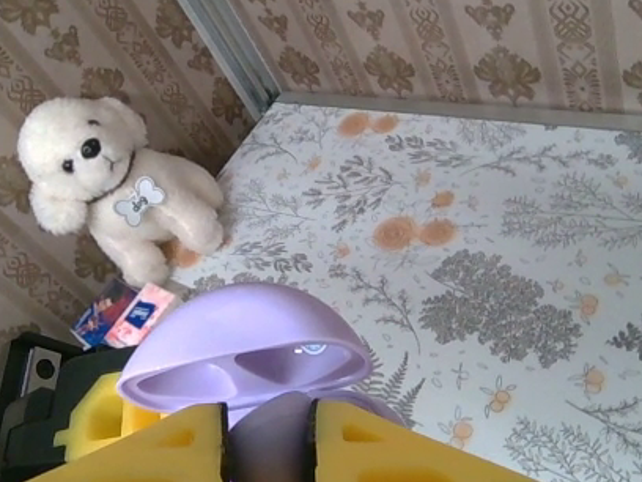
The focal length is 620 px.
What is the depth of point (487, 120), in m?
0.620
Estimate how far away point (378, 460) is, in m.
0.072
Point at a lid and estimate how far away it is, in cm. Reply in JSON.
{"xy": [241, 352], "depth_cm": 10.0}
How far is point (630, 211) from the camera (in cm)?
48.0
